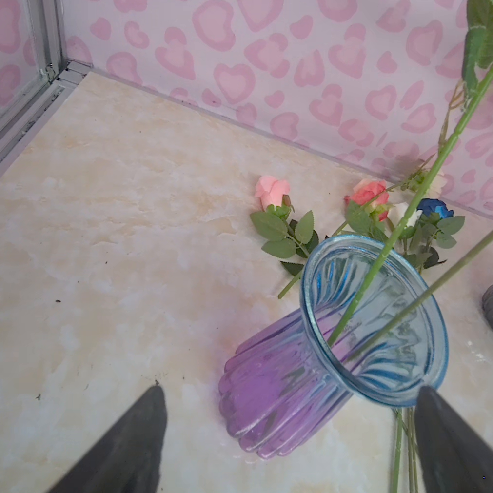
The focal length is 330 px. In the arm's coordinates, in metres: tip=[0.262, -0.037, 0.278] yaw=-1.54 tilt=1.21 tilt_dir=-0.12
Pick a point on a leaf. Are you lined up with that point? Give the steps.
Leaf: at (268, 225)
Going straight down, the gripper lands at: (168, 486)
Offset right in the image ≈ 0.074 m
Offset up in the image ≈ 0.276 m
Image right, in the arm's axes = (cos(yaw), sin(yaw)) = (cos(-1.54), sin(-1.54)) = (0.031, -1.000)
Image up, in the arm's axes = (-sin(yaw), cos(yaw)) = (1.000, 0.031)
Move = offset right · image right + offset up · image up = 0.074 · (0.031, -1.000) + 0.276 · (1.000, 0.031) = (0.278, -0.065) m
New position = tip + move = (0.262, -0.037) + (0.278, -0.065) = (0.540, -0.102) m
Length of the move = √(0.278² + (-0.065)²) = 0.285 m
Lined up (within 0.02 m)? 0.285 ≥ 0.02, so no
